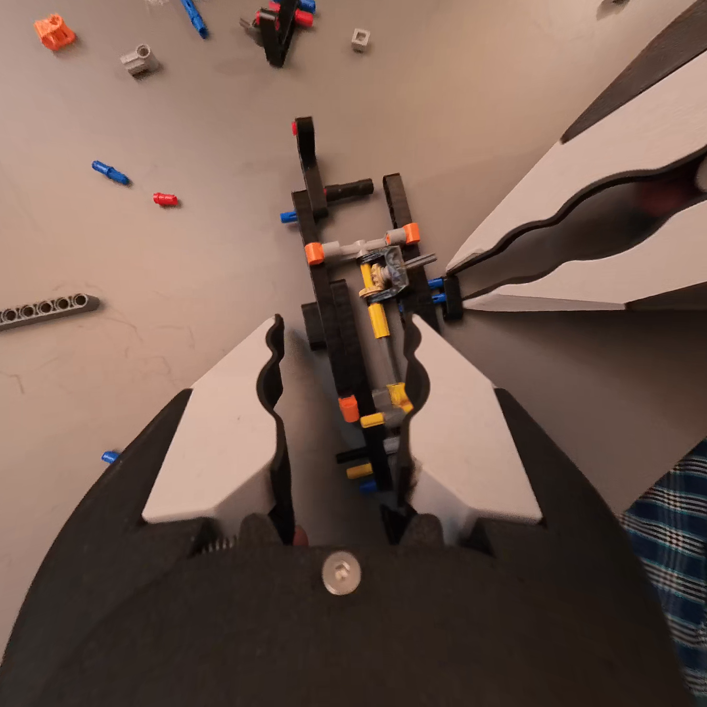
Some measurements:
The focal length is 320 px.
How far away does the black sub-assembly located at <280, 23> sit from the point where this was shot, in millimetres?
162
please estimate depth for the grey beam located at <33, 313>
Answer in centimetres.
15.1
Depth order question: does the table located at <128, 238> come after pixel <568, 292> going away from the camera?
yep
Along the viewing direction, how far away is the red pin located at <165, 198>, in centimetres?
15.6
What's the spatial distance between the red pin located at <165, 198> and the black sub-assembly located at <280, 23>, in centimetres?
10.9
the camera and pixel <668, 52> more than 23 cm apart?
nope
